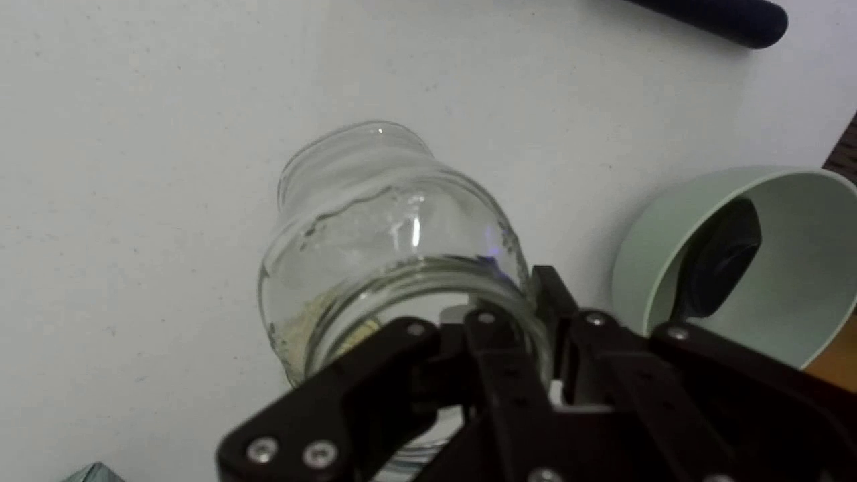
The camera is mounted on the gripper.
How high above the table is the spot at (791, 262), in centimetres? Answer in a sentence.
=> Its height is 3.4 centimetres.
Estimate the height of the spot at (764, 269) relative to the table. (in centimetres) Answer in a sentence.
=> It's 2.2 centimetres up.
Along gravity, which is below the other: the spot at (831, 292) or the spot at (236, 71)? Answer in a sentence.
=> The spot at (236, 71) is lower.
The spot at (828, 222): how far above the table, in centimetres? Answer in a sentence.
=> Its height is 5.3 centimetres.
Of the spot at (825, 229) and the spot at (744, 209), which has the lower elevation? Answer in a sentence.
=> The spot at (744, 209) is lower.
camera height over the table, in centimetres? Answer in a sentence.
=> It's 25.9 centimetres up.
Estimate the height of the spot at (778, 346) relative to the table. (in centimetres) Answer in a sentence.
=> Its height is 5.3 centimetres.
